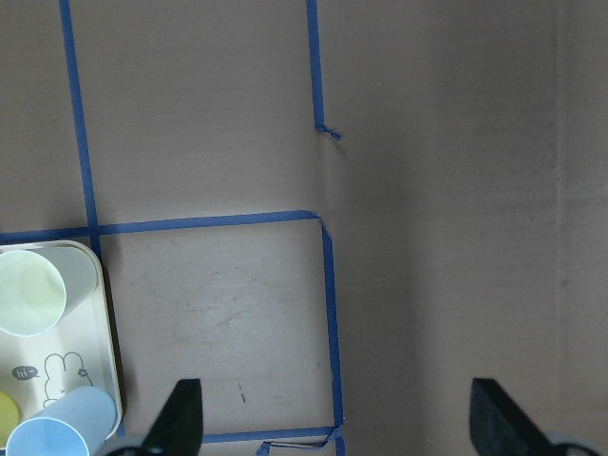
farther of the surface at (192,415) and the pale green cup at (33,290)	pale green cup at (33,290)
distance from camera to the surface at (449,77) (m)	0.432
the surface at (246,29) depth from viewpoint (m)	0.426
